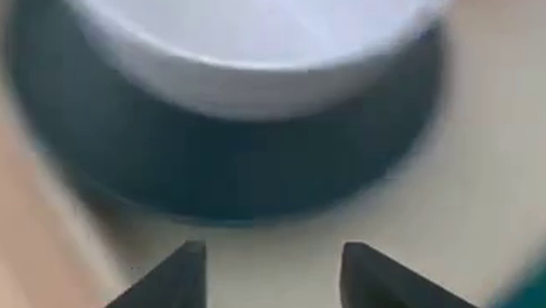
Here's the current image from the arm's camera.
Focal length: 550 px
[request] How far from the camera would you say the plate at column 191, row 135 is?
[reply] 8.8 inches
[request] quick q: pixel column 50, row 58 farther from cam than pixel column 266, row 106?
[reply] Yes
[request] Work out how far the plate at column 191, row 135 is from pixel column 266, row 106.
[reply] 1.7 inches
[request] How far from the camera would you say pixel column 284, row 123 is?
[reply] 8.8 inches
